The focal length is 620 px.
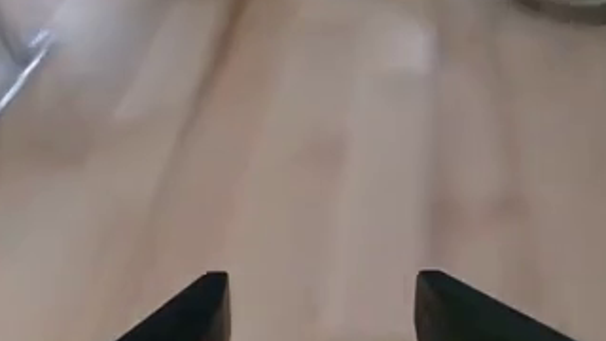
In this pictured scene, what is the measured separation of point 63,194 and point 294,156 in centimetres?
12.2

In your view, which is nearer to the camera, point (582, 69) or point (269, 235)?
point (269, 235)

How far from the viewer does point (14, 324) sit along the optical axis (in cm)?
25.2

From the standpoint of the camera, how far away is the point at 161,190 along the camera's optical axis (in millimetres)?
311

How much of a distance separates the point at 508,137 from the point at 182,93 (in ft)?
0.62

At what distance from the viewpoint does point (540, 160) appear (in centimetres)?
31.9

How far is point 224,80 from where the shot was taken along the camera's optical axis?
380 mm

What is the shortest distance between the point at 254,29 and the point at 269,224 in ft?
0.60

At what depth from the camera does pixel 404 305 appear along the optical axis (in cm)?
25.6

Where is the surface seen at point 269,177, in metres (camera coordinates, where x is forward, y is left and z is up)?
(0.316, 0.017, -0.004)

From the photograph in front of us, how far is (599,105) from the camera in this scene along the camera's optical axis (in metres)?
0.35

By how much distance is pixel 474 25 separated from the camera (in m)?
0.42

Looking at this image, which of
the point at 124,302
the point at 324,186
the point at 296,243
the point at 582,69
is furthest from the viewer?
the point at 582,69

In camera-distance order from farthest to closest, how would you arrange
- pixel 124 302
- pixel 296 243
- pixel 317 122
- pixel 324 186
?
pixel 317 122 > pixel 324 186 > pixel 296 243 > pixel 124 302

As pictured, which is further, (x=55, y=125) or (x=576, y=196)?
(x=55, y=125)

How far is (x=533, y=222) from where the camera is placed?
289mm

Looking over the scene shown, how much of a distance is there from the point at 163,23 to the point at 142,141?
12.9 cm

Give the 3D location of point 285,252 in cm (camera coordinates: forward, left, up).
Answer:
(27.8, 0.9, -3.8)

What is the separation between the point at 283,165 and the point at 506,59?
16.5 cm

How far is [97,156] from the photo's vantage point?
0.33 metres

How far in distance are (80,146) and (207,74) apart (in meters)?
0.09

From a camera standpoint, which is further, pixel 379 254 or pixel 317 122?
pixel 317 122

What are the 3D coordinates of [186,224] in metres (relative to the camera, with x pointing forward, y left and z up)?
(0.292, 0.056, -0.026)
